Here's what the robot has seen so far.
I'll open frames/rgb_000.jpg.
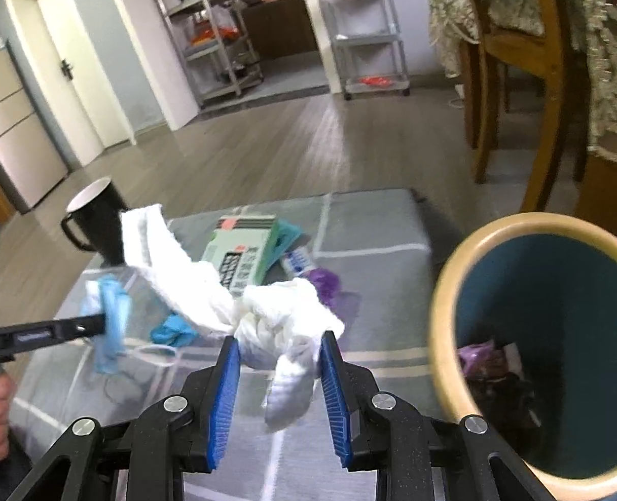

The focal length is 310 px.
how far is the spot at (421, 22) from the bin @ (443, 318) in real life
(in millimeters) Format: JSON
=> {"value_mm": 1655}
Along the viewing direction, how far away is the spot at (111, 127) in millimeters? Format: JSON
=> {"value_mm": 2268}
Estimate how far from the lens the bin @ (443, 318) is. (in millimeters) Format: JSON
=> {"value_mm": 202}
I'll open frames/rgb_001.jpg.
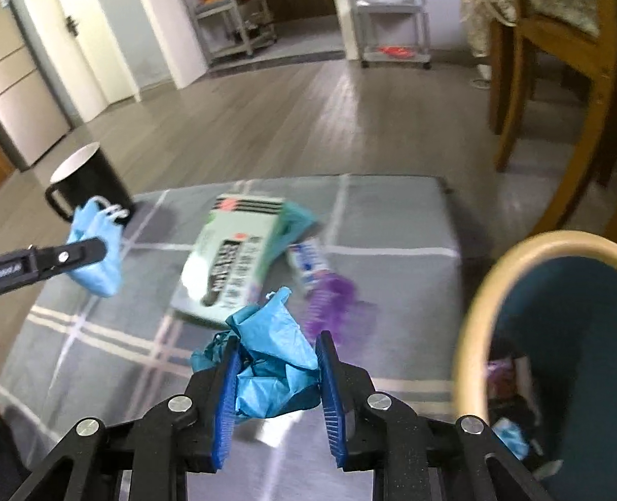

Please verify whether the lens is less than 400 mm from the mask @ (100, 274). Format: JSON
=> {"value": true}
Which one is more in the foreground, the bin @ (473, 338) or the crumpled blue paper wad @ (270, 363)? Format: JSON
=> {"value": "crumpled blue paper wad"}
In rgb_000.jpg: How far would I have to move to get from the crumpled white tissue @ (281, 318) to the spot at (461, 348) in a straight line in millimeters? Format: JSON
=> {"value_mm": 292}
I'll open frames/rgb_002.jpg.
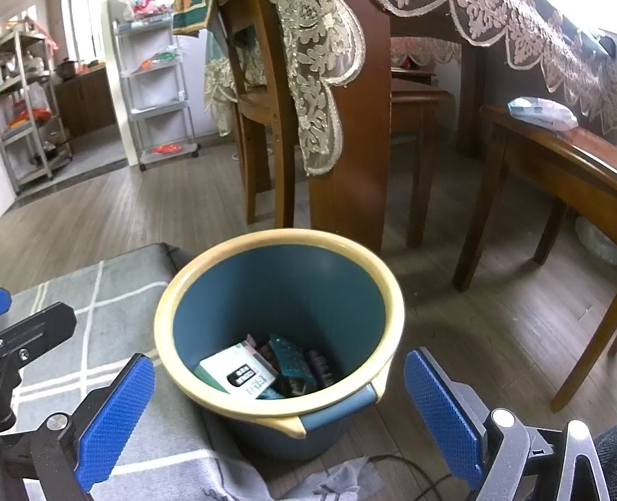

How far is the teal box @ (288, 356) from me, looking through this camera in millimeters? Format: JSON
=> {"value_mm": 454}
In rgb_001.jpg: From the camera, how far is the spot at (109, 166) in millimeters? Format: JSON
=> {"value_mm": 335}
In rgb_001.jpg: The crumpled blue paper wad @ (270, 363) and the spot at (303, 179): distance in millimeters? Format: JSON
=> {"value_mm": 280}
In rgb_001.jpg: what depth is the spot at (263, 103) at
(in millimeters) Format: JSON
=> {"value_mm": 1188}
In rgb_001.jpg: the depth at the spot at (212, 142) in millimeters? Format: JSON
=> {"value_mm": 1040}
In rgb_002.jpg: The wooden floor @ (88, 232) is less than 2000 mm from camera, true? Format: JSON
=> {"value": true}
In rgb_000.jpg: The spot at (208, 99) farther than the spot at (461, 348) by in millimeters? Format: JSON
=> {"value_mm": 1922}
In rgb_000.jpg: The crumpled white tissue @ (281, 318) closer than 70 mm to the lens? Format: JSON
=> {"value": false}
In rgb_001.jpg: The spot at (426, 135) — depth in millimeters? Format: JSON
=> {"value_mm": 819}
